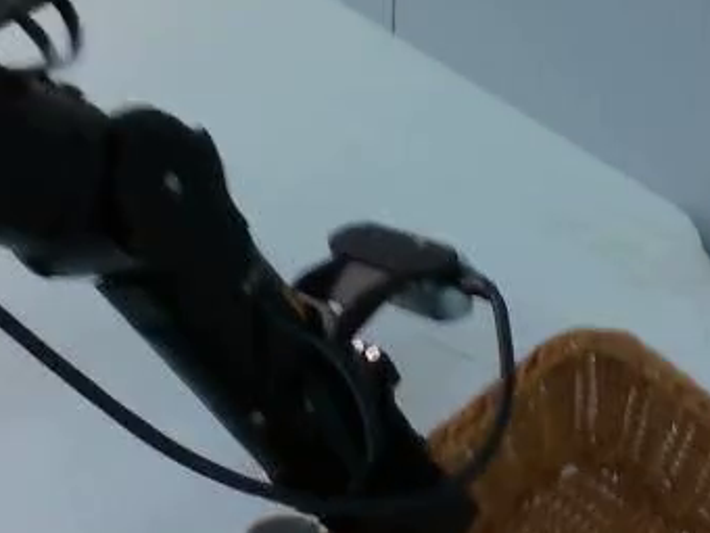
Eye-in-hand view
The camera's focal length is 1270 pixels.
far object the surface at (247, 247) vs the surface at (324, 113): the surface at (324, 113)
the surface at (640, 42) camera distance: 79.5 centimeters
real distance the surface at (324, 113) to the surface at (660, 266): 26.5 centimeters
camera range to the surface at (191, 3): 101.5 centimeters
line length the surface at (324, 329) to the surface at (698, 147): 38.8 centimeters
the surface at (324, 329) depth estimate: 50.7 centimeters
